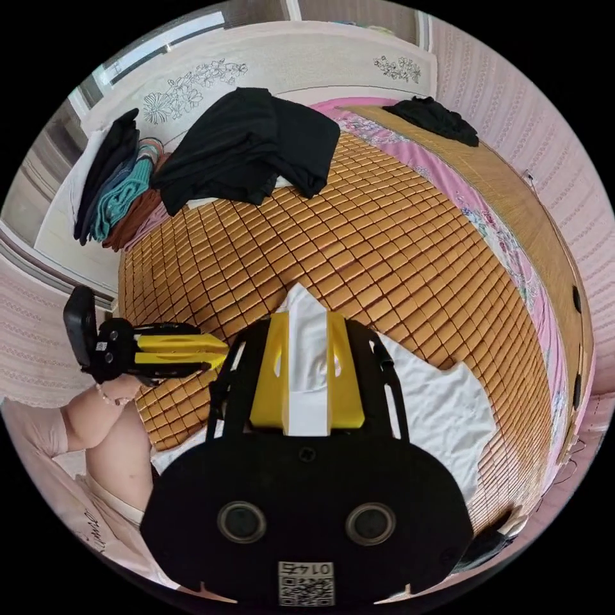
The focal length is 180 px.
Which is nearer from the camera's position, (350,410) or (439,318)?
(350,410)

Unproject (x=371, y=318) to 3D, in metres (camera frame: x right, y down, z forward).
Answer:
(0.086, 0.006, 0.226)

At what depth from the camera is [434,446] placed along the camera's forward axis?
0.172 metres

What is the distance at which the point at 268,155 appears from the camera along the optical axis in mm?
208

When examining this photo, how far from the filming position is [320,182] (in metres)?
0.264

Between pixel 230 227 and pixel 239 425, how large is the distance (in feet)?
1.058

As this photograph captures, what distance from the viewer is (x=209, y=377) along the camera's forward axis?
22.5 centimetres

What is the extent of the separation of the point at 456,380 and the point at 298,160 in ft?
1.336

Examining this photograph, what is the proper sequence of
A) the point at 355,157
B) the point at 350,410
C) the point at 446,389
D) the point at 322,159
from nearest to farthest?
the point at 350,410, the point at 446,389, the point at 322,159, the point at 355,157

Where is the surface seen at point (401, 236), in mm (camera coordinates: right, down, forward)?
(156, -125, 254)

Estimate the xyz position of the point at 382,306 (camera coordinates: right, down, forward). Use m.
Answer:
(0.103, -0.009, 0.228)

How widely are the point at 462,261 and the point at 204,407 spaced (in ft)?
1.548

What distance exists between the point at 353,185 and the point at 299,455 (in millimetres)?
392

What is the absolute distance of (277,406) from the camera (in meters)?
0.063

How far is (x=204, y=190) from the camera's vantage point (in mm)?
244

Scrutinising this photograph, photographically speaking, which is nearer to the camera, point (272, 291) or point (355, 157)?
point (272, 291)

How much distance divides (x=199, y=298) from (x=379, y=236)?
30.0 centimetres

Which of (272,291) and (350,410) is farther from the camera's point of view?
(272,291)

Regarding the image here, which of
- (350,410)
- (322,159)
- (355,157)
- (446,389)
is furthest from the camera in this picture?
(355,157)

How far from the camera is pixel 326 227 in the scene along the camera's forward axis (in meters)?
0.266

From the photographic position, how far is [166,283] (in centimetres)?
27.5

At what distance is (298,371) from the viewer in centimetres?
21.7

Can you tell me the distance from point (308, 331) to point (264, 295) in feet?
0.265
